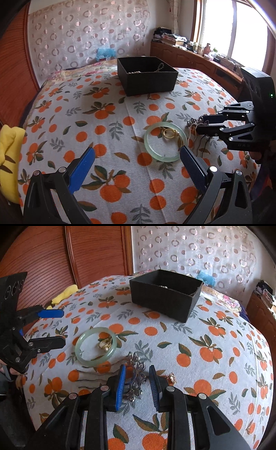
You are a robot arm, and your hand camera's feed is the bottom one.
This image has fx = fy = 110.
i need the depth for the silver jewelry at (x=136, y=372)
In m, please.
I'd say 0.115 meters.
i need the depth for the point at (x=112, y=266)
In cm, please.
Close to 94.6 centimeters.
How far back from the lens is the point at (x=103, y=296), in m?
Somewhere near 0.267 meters.
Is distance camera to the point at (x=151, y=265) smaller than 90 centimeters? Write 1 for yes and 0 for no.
0
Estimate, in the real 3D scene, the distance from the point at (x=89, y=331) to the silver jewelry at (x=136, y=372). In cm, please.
I get 12.0 centimeters.
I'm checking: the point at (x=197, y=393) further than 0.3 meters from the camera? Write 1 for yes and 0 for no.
0
